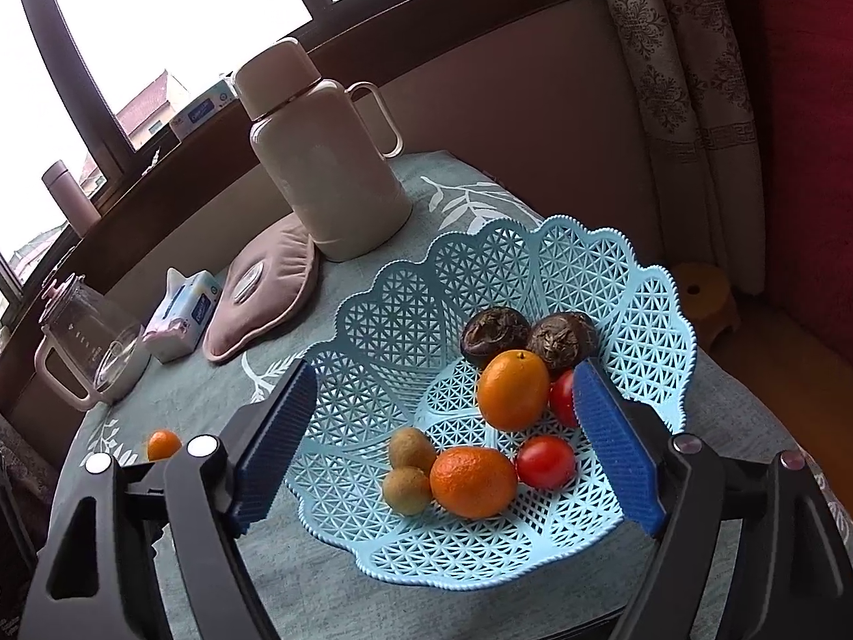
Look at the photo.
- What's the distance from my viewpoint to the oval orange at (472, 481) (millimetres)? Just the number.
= 152
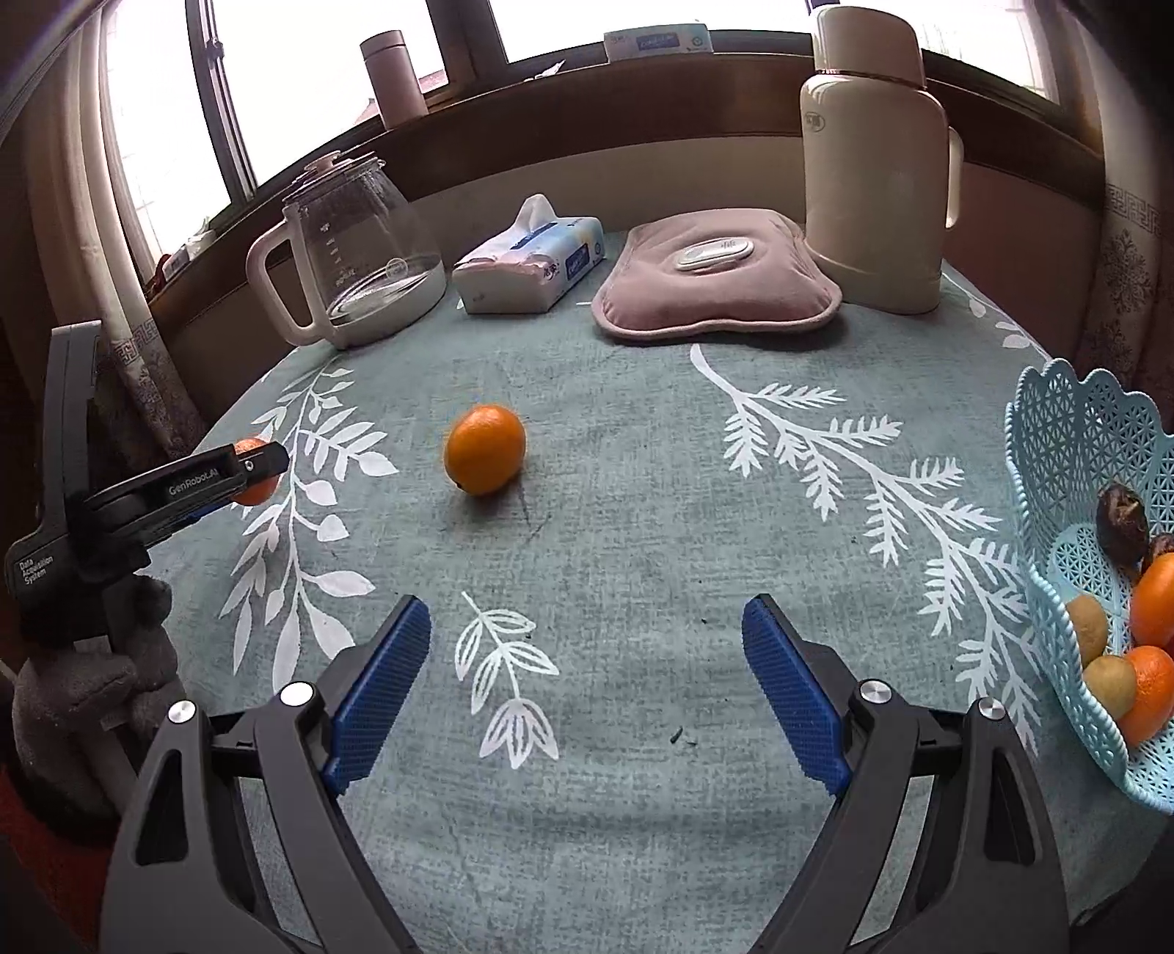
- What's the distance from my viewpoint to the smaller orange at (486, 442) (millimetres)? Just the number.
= 202
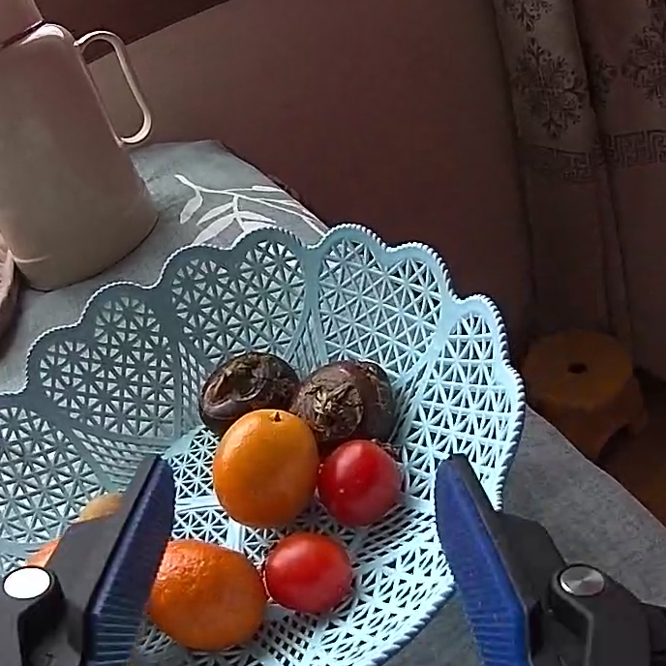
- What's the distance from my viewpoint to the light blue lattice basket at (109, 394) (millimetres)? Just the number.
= 269
